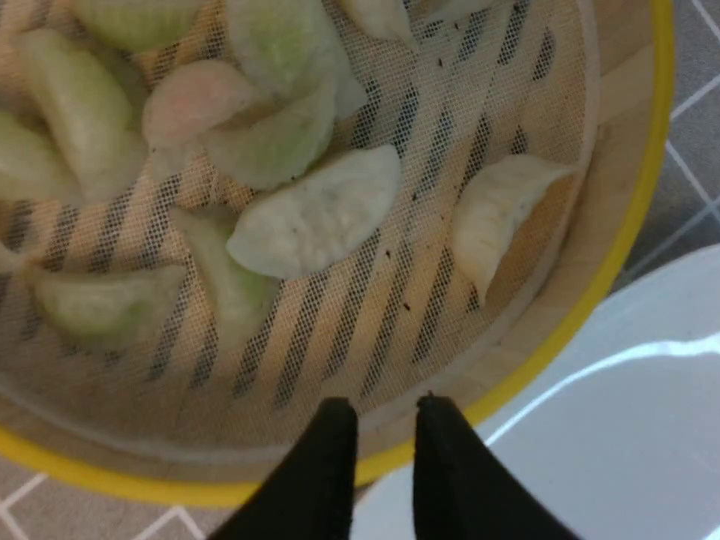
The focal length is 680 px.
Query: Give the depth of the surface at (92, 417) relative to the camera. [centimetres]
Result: ~19.1 cm
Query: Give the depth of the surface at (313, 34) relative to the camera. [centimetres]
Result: ~21.7 cm
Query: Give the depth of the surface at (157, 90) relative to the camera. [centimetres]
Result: ~21.4 cm
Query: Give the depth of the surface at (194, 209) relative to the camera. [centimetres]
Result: ~21.8 cm
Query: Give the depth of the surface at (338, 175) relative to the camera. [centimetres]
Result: ~21.8 cm
